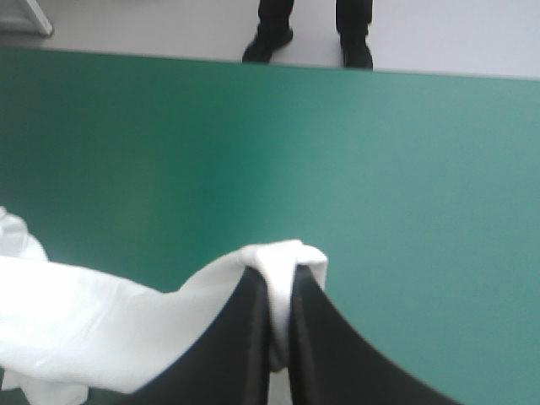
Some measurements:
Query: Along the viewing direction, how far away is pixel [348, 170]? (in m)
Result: Estimated at 0.60 meters.
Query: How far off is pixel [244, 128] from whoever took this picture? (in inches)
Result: The camera is 26 inches from pixel [244, 128].
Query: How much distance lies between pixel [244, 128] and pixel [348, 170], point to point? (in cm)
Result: Approximately 18 centimeters.
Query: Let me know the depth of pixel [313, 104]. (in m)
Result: Around 0.67 meters.
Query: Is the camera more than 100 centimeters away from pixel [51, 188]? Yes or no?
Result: no
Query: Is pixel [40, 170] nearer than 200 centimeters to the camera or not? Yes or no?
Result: yes
